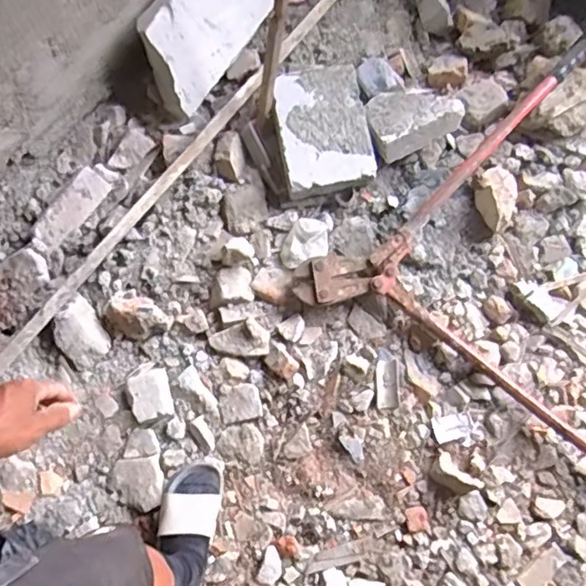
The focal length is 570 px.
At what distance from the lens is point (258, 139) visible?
4.375ft

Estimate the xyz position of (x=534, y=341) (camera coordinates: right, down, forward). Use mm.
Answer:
(517, 105, 1226)

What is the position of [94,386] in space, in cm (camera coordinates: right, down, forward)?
(-41.3, 19.4, 119.3)

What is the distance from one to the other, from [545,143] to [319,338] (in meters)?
0.670

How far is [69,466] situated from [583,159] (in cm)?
127.9

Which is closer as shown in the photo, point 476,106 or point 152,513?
point 152,513

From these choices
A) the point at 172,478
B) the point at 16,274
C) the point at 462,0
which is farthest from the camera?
the point at 462,0

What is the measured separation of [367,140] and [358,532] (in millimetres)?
815

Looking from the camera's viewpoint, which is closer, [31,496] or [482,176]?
[31,496]

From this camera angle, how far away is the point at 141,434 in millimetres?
1141

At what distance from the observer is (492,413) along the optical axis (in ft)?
3.878

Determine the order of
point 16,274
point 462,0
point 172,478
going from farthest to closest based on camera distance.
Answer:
point 462,0 → point 16,274 → point 172,478

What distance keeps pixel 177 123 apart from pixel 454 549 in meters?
1.081

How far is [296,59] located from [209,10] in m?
0.233

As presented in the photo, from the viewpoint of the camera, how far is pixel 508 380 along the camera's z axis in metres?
1.172

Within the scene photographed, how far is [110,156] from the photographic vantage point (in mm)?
1285

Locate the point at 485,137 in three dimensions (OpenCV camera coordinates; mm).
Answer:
(435, -349, 1290)

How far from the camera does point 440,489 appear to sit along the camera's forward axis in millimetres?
1144

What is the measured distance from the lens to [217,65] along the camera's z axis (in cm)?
129.5

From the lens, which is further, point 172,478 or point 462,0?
point 462,0

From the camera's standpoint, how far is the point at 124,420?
3.779ft

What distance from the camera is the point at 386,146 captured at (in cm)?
124.6

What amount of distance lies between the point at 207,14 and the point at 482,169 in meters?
0.680
